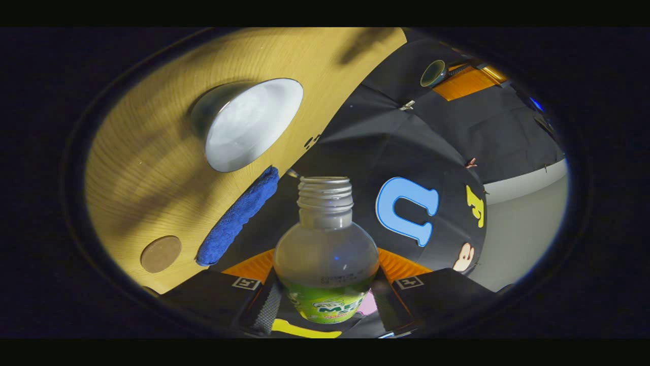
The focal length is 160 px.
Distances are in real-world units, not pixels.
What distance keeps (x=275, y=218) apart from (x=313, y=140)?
373 millimetres

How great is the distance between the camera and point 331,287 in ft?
0.25

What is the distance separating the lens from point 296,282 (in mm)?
79

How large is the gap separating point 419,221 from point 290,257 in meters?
0.60

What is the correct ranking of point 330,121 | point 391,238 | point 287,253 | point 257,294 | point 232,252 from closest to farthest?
point 257,294
point 287,253
point 232,252
point 391,238
point 330,121

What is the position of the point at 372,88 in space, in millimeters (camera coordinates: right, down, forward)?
(225, -580, 518)

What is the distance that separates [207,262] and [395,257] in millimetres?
359

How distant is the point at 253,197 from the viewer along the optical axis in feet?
0.95

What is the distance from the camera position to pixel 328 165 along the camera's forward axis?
60.3 centimetres

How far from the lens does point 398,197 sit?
1.752ft

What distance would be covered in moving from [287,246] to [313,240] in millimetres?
19

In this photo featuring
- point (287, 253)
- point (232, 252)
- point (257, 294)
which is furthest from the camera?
point (232, 252)

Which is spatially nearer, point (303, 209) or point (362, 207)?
point (303, 209)

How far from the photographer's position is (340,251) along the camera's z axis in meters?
0.08

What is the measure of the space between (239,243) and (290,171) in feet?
1.14

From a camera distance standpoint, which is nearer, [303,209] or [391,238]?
[303,209]

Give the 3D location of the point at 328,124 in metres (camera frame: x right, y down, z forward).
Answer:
(0.013, -0.362, 0.629)

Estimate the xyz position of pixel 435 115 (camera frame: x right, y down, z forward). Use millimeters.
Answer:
(527, -434, 461)

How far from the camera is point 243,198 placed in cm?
27.5

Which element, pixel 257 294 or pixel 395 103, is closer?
pixel 257 294

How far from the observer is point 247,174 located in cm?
24.8

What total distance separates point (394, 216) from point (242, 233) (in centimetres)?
51.9

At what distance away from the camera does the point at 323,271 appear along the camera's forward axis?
77 millimetres
